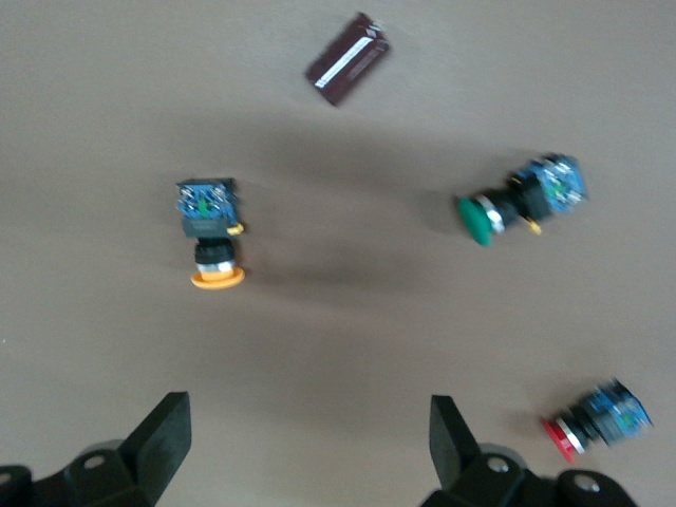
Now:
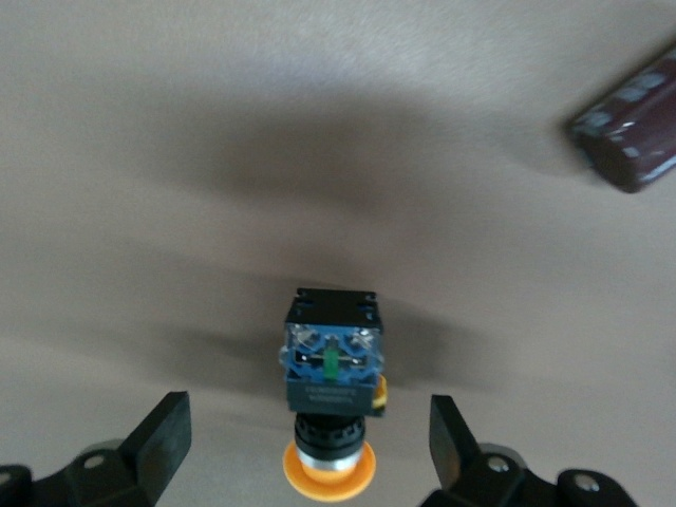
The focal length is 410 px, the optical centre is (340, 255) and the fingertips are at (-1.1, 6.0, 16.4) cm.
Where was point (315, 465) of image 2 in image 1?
[205, 269]
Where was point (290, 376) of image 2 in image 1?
[183, 216]
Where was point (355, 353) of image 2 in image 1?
[214, 200]
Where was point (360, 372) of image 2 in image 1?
[218, 211]
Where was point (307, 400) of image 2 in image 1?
[193, 229]
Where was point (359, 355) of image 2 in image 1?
[216, 202]
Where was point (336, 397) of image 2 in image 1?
[207, 226]
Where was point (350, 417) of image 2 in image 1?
[218, 239]
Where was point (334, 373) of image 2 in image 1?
[205, 213]
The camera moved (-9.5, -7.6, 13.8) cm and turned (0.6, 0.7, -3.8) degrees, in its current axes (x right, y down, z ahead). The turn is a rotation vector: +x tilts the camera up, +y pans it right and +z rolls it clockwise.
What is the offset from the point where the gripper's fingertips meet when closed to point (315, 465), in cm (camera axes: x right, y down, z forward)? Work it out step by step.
Match in image 1: (205, 269)
Lens distortion: small
With the camera's turn undone = (205, 269) rotated by (-0.6, -0.7, 3.8) degrees = (199, 264)
Shift in y = 264 - 465 = -201 px
Pixels from centre = 264 - 255 = 9 px
Depth = (focal length * move down - pixels from centre * move ahead) / shift = (410 * (-7.6) - 9 * 13.8) / (-201) = (-3116 - 124.2) / (-201) = -3240.2 / (-201) = 16.1 cm
Right of the camera = (x - centre x) * depth / focal length = (315 - 340) * 16.1 / 410 = -1.0 cm
Down from the camera = (y - centre y) * depth / focal length = (465 - 255) * 16.1 / 410 = 8.2 cm
Offset = (right, down, depth) - fingertips = (-1.0, 8.2, 16.1) - (-1.1, 6.0, 16.4) = (0.1, 2.2, -0.3) cm
Is that point where the fingertips would close? no
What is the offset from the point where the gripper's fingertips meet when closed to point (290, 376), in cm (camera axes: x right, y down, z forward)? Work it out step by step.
Match in image 1: (183, 216)
Lens distortion: small
With the camera's turn undone = (183, 216) rotated by (-0.6, -0.7, 3.8) degrees = (180, 210)
Shift in y = 210 - 376 = -166 px
Pixels from centre = 210 - 255 = -45 px
Depth = (focal length * move down - pixels from centre * move ahead) / shift = (410 * (-7.6) - (-45) * 13.8) / (-166) = (-3116 - (-621)) / (-166) = -2495 / (-166) = 15.0 cm
Right of the camera = (x - centre x) * depth / focal length = (290 - 340) * 15.0 / 410 = -1.8 cm
Down from the camera = (y - centre y) * depth / focal length = (376 - 255) * 15.0 / 410 = 4.4 cm
Offset = (right, down, depth) - fingertips = (-1.8, 4.4, 15.0) - (-1.1, 6.0, 16.4) = (-0.7, -1.6, -1.4) cm
Is that point where the fingertips would close? maybe
